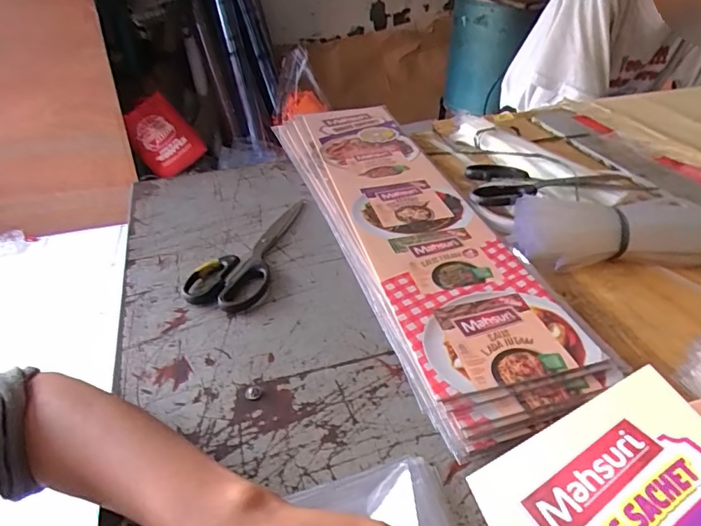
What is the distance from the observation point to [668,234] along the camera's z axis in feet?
1.433

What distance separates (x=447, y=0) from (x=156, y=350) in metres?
2.603

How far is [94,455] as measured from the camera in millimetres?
282

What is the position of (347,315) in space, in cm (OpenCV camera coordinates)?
(-0.2, 4.5, 42.7)

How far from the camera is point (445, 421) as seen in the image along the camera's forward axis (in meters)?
0.318

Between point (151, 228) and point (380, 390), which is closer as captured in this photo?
point (380, 390)

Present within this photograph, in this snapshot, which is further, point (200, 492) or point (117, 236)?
point (117, 236)

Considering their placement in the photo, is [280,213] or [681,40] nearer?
[280,213]

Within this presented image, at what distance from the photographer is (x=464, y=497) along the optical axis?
297 mm

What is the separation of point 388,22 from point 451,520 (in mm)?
2803

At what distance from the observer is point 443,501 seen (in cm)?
29.3

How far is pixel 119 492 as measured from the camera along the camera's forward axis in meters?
0.267

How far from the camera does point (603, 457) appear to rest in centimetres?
26.6

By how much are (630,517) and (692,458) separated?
0.137 ft

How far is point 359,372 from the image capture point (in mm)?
378

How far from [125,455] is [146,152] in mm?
2184

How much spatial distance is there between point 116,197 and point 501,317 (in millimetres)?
1895

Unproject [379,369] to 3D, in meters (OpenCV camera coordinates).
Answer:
(0.022, 0.081, 0.381)

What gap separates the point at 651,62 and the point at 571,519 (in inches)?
40.09

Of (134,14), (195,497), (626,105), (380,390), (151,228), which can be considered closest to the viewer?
(195,497)

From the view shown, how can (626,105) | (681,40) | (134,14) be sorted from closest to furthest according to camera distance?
(626,105) → (681,40) → (134,14)

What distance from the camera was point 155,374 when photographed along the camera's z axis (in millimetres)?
381

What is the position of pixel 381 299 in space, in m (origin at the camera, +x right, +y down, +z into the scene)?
(0.025, 0.030, 0.413)
